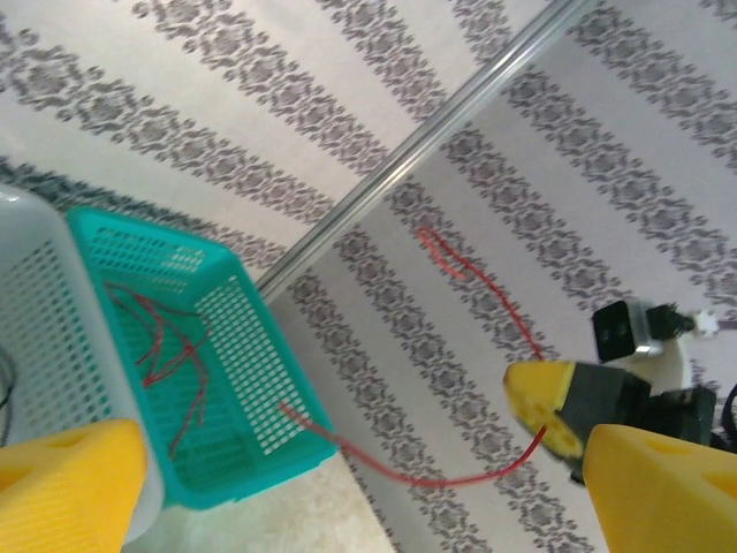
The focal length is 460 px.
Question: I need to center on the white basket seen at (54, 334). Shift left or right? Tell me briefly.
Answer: Left!

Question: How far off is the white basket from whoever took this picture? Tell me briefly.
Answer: I'd estimate 0.410 m.

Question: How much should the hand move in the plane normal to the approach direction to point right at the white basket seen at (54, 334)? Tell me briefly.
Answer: The gripper should go 0.283 m left and 0.152 m down.

